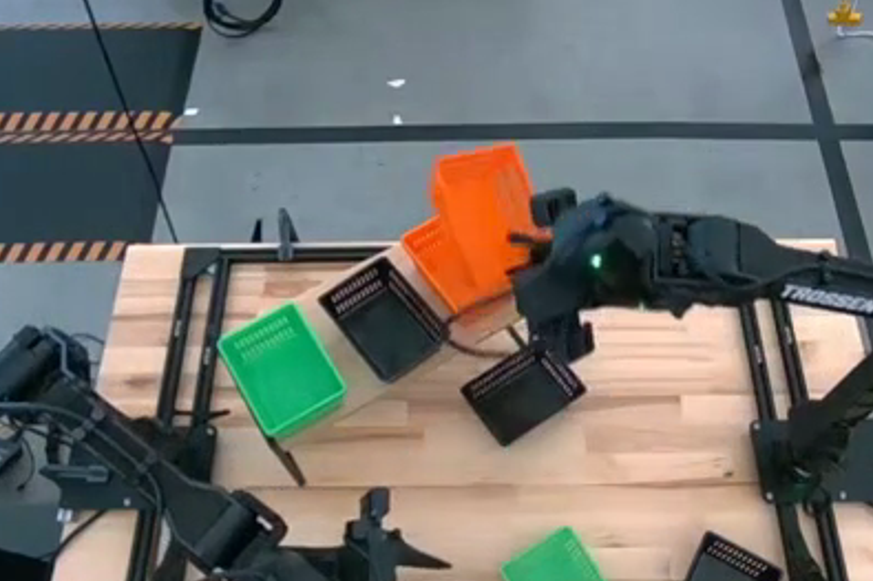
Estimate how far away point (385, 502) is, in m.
0.732
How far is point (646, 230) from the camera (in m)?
0.612
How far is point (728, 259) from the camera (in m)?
0.601
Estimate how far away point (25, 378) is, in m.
0.668
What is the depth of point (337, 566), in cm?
68.7
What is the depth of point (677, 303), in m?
0.665
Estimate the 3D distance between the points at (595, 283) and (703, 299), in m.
0.111
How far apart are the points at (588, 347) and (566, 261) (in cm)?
11.5
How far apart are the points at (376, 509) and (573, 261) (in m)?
0.321
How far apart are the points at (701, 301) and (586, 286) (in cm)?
11.9
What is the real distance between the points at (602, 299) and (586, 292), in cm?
1.7
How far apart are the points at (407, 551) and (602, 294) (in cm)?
33.0
